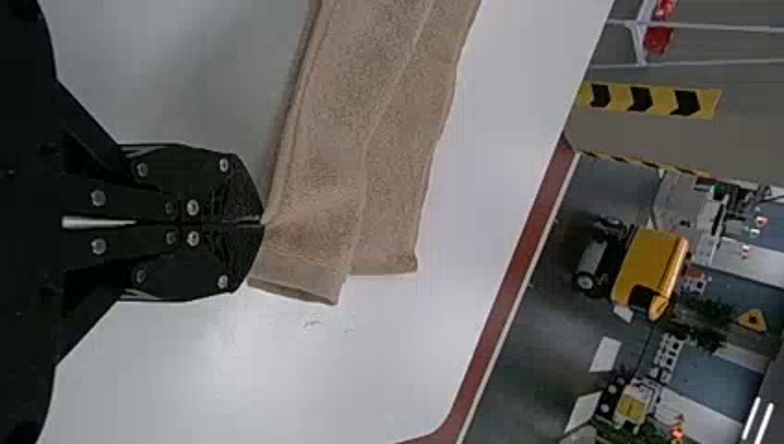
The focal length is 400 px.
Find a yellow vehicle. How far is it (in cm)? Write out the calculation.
Pixel: (635, 258)
Opposite edges: (616, 305), (646, 227)
Size in pixels = √((646 − 616)² + (305 − 227)²) = 84 px
True size ≈ 74.1 cm
Distance = focal length × true size ÷ size in pixels = 400 × 74.1 ÷ 84 = 352.9 cm
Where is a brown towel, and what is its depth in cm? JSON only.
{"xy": [370, 104], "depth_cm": 30.3}
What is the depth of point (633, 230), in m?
3.663
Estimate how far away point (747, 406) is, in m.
11.073
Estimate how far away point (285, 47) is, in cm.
26.4
